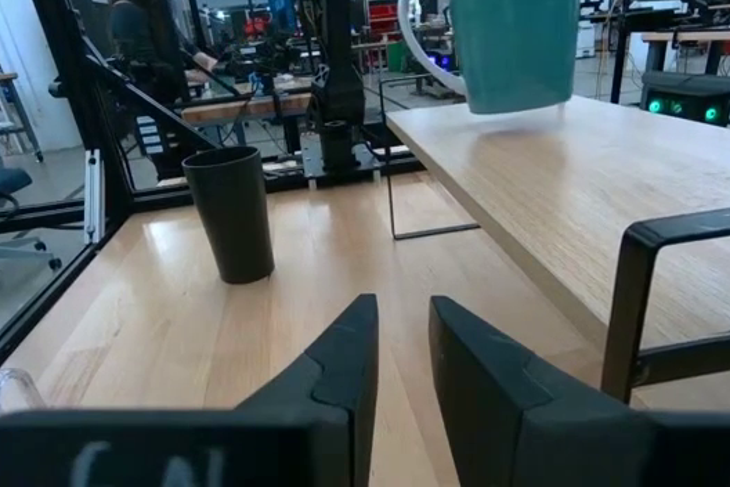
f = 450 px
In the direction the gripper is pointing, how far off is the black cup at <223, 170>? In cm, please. 33.1 centimetres
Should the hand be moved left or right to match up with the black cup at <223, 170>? left
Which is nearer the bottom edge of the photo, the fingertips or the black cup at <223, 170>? the fingertips
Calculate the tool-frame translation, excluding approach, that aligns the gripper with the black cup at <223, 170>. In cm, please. left by 14.9 centimetres, down by 3.4 centimetres
